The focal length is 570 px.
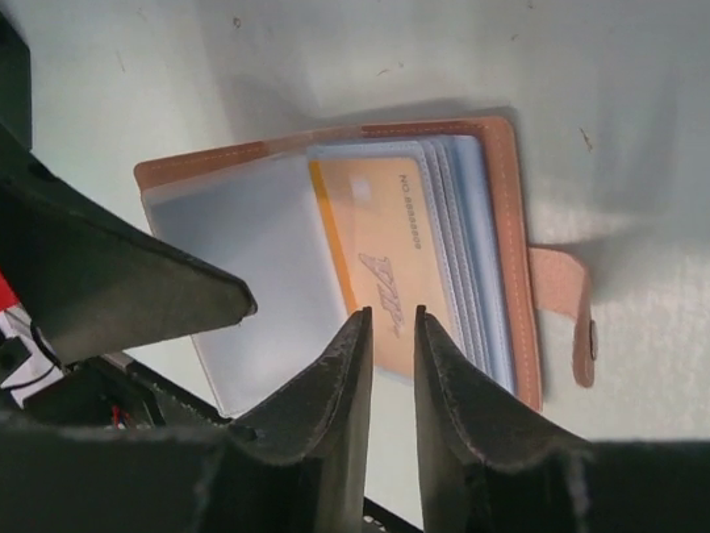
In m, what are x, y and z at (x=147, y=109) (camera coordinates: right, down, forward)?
(-0.106, -0.080, 0.297)

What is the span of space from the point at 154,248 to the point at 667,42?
0.15 meters

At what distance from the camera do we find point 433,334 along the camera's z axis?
0.12m

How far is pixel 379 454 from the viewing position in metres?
0.29

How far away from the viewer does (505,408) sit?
3.23 inches

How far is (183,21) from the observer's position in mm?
244

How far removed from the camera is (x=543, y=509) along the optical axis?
34 millimetres

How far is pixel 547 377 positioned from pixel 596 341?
26mm

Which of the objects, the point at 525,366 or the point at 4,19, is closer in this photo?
the point at 525,366

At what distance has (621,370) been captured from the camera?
0.550ft

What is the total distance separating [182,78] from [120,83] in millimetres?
62

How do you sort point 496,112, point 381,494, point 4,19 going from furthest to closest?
point 4,19
point 381,494
point 496,112

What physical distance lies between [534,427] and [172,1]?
23.8 centimetres

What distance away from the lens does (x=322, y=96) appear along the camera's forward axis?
0.21 metres

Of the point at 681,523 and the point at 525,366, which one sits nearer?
the point at 681,523

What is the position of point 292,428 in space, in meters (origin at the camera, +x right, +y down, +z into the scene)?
(-0.008, 0.021, 0.075)

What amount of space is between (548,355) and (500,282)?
0.101ft

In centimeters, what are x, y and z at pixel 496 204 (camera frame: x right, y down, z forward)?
(4.3, -1.9, 16.9)

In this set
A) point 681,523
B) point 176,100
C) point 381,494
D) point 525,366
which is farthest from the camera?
point 381,494

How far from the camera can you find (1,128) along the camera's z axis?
0.623 feet

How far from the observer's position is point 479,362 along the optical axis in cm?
19.2

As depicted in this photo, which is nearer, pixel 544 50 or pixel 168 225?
pixel 544 50

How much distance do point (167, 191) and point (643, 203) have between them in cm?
15.0
